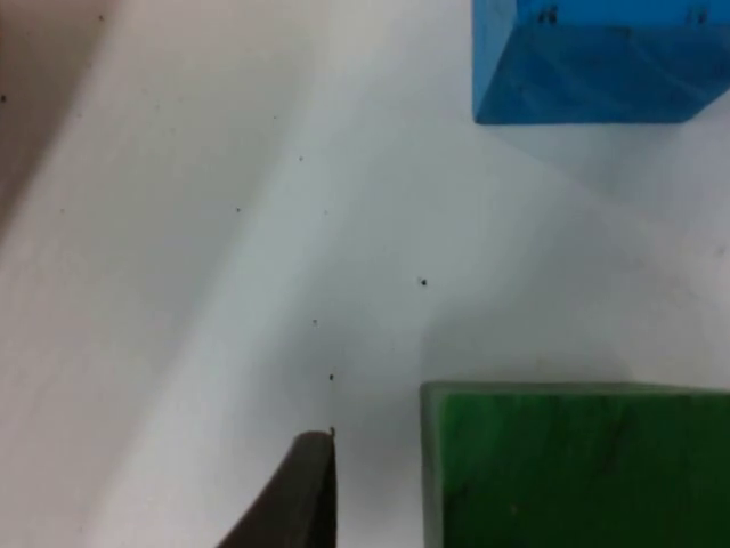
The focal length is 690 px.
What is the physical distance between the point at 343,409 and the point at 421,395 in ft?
0.06

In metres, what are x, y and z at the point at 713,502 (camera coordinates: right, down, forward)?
(0.053, 0.032, 0.106)

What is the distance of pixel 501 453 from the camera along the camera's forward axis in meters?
0.11

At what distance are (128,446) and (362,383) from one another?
55 millimetres

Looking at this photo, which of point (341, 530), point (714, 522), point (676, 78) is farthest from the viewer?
point (341, 530)

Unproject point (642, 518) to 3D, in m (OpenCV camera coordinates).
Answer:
(0.042, 0.034, 0.106)

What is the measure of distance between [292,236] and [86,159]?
5.2 centimetres

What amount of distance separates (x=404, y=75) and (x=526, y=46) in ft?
0.17

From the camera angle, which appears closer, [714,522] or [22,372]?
[714,522]

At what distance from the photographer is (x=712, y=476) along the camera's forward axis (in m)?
0.11

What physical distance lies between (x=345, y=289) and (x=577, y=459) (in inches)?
2.79

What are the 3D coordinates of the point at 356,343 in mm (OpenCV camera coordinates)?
(-2, 11, 160)

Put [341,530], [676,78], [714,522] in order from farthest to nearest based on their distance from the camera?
[341,530] → [676,78] → [714,522]

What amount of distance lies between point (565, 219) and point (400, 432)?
62 mm

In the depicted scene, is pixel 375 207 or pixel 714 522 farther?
pixel 375 207

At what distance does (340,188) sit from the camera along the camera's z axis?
0.540 feet

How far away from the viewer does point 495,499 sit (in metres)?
0.11

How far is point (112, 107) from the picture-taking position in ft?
0.55

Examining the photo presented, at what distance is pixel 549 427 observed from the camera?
10.8 cm

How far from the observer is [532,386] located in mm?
155

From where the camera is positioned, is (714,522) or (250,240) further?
(250,240)

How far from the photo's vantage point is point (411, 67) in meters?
0.17

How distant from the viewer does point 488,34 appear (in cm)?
14.3
